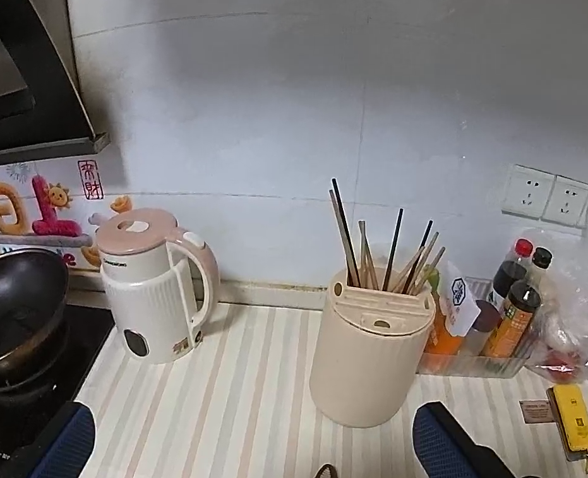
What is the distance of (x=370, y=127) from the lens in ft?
1.837

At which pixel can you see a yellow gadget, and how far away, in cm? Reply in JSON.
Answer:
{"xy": [574, 422], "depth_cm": 49.9}

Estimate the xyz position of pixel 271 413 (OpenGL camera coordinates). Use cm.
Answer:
(-3.0, -26.3, -54.4)

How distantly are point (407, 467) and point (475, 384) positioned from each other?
21.7 centimetres

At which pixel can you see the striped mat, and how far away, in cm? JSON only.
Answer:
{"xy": [223, 418], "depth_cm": 52.9}

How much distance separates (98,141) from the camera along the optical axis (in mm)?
513

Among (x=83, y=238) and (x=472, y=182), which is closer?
(x=472, y=182)

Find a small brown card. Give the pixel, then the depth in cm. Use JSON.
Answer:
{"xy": [536, 410], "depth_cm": 54.9}

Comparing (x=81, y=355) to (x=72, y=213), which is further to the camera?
(x=72, y=213)

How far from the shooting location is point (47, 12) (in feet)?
1.308

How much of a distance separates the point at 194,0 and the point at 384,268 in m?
0.464

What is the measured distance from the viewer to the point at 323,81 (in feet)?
1.726

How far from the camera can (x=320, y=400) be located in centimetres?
53.8

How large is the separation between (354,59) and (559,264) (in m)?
0.522

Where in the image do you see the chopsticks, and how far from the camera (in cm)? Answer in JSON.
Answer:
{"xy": [390, 262], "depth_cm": 53.0}

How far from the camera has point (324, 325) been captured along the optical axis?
0.491 metres

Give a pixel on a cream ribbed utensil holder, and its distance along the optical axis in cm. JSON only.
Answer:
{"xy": [366, 355], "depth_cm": 44.4}

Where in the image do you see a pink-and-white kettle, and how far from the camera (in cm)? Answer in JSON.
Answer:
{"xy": [157, 292], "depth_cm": 54.4}

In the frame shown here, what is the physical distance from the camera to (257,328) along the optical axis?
69.4 centimetres

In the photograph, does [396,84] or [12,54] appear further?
[396,84]

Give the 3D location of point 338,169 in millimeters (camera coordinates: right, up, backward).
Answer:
(71, 110, -601)

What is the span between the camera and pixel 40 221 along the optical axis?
68.1 cm

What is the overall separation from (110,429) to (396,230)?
1.858 ft
